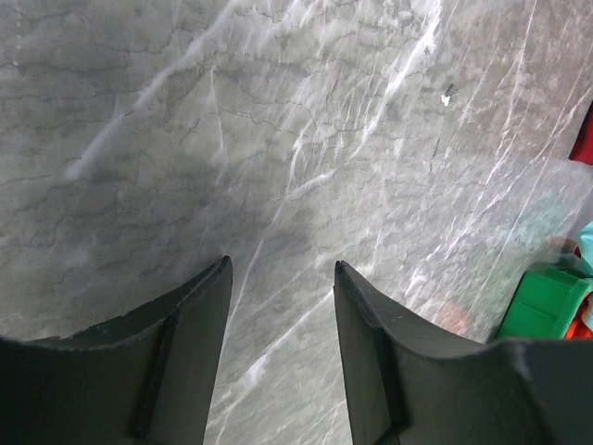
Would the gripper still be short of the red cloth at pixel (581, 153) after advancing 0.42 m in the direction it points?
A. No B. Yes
A
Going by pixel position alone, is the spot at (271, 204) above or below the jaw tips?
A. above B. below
A
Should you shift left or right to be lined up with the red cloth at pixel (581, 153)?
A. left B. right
B
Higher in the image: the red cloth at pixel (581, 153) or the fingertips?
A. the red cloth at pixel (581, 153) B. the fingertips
A
